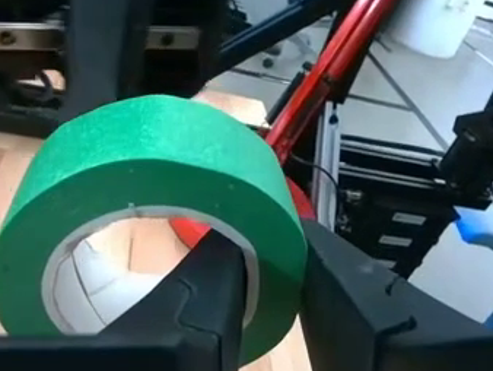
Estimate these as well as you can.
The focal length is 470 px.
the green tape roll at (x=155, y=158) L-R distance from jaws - 0.022 m to the left
